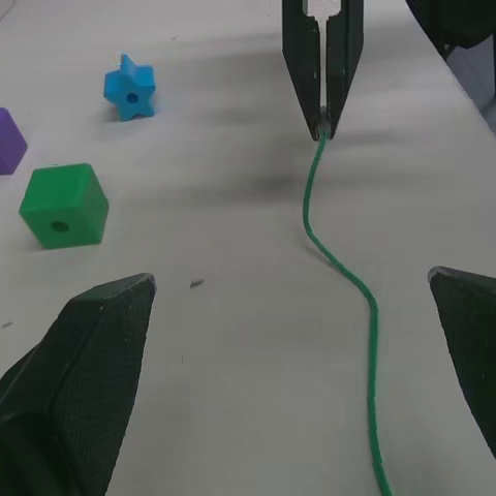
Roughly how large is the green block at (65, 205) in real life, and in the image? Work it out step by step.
True span ≈ 4.2 cm
Edge pixels: (19, 211), (108, 201)
Span in pixels = √((108 - 19)² + (211 - 201)²) = 90 px
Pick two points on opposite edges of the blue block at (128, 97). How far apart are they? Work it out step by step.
True span ≈ 3.8 cm
Edge pixels: (128, 119), (130, 60)
Span in pixels = √((130 - 128)² + (119 - 60)²) = 59 px
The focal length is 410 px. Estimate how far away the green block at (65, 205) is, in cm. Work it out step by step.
Depth = focal length · true span / span in pixels = 410 · 4.2 / 90 = 19.1 cm
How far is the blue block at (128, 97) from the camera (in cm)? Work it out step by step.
Depth = focal length · true span / span in pixels = 410 · 3.8 / 59 = 26.4 cm
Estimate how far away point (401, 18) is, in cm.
33.8
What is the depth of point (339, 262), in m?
0.18
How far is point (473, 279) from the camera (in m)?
0.09
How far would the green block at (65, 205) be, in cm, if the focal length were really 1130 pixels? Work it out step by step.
Depth = focal length · true span / span in pixels = 1130 · 4.2 / 90 = 52.7 cm
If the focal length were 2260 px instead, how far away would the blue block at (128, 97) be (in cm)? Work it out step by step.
Depth = focal length · true span / span in pixels = 2260 · 3.8 / 59 = 145.6 cm
